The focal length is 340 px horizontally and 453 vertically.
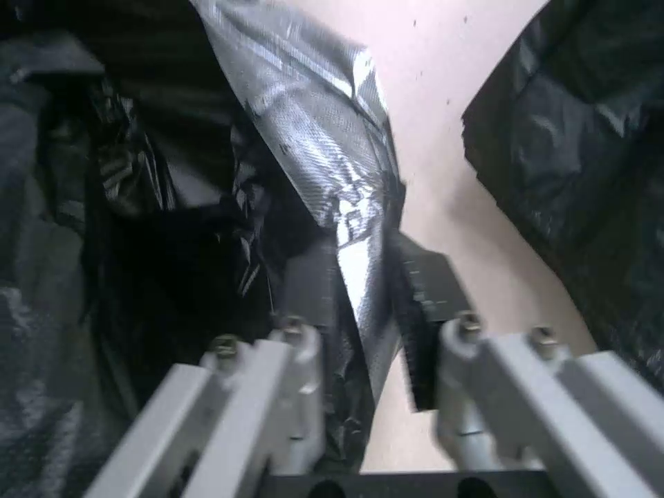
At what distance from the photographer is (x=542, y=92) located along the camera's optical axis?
0.282m

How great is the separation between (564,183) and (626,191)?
4.1cm

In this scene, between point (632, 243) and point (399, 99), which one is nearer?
point (632, 243)

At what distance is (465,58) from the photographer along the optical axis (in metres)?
0.400

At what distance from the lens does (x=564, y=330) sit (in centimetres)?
32.1

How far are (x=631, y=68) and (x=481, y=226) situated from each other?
0.531 feet

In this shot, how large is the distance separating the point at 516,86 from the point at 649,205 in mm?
118

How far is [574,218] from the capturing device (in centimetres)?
28.9

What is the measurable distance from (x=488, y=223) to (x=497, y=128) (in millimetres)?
95

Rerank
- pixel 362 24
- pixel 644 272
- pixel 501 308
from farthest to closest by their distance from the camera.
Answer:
1. pixel 362 24
2. pixel 501 308
3. pixel 644 272

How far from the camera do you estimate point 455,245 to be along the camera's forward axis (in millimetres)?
400

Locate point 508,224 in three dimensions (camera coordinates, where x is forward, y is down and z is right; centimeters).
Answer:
(36.1, -2.1, 18.8)

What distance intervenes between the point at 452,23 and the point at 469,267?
226 millimetres

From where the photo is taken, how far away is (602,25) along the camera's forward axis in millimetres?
250

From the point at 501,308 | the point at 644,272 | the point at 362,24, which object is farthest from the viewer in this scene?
the point at 362,24

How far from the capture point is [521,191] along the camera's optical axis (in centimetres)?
31.1

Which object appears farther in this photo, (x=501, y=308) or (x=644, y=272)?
(x=501, y=308)

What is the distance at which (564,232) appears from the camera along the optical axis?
0.295 m

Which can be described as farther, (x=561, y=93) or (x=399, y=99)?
(x=399, y=99)

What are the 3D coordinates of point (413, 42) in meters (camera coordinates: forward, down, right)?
(0.449, -0.208, 0.109)

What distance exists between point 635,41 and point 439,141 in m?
0.194

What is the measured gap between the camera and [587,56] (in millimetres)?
263

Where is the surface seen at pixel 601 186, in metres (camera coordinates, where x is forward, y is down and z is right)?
(0.277, -0.040, 0.222)
